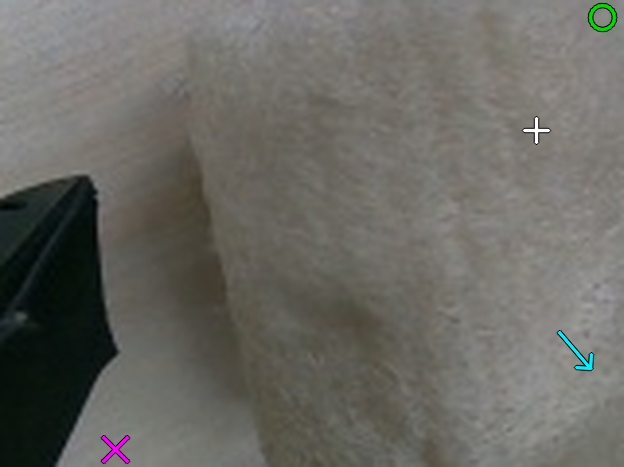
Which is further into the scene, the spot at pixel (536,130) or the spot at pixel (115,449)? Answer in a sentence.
As for the spot at pixel (536,130) and the spot at pixel (115,449), the farther away is the spot at pixel (115,449).
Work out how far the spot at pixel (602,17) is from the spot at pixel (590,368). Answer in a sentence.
The real-world distance between the spot at pixel (602,17) and the spot at pixel (590,368) is approximately 1.5 inches.
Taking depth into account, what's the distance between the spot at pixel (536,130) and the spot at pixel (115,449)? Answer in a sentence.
In the real scene, the spot at pixel (536,130) and the spot at pixel (115,449) are separated by 3.8 inches, point to point.
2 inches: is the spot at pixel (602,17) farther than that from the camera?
Yes
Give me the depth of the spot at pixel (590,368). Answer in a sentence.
Relative to the camera, the spot at pixel (590,368) sits at a depth of 3.7 inches.
